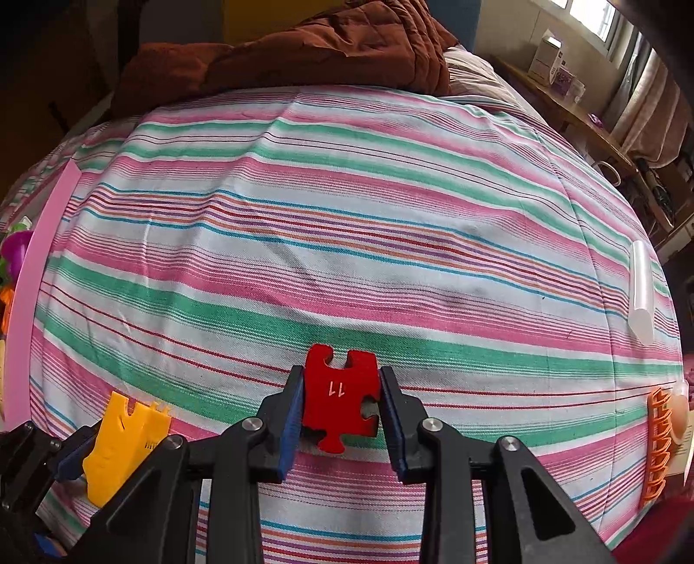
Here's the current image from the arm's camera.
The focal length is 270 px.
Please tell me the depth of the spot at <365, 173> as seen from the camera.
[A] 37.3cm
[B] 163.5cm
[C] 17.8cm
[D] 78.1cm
[C]
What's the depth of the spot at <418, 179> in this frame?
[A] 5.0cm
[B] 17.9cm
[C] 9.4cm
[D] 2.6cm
[B]
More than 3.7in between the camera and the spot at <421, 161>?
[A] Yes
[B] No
[A]
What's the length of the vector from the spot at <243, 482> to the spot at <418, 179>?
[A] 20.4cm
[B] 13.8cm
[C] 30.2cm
[A]
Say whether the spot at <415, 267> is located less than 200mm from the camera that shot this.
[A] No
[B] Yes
[B]
